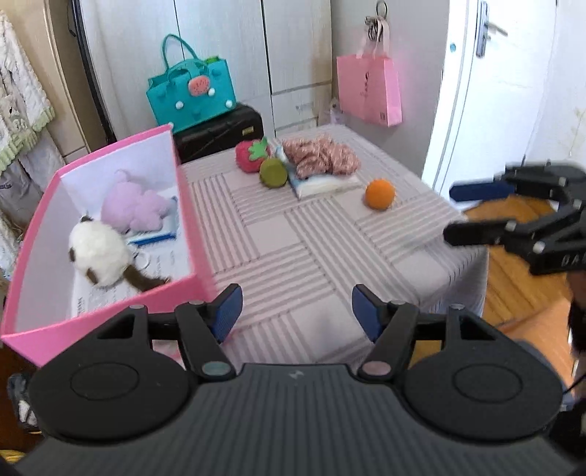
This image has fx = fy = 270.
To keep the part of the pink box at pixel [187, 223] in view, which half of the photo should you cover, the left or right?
right
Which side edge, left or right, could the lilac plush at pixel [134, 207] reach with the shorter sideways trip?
left
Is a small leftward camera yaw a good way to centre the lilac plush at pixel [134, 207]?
yes
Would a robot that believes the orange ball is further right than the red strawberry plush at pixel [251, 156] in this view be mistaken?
no
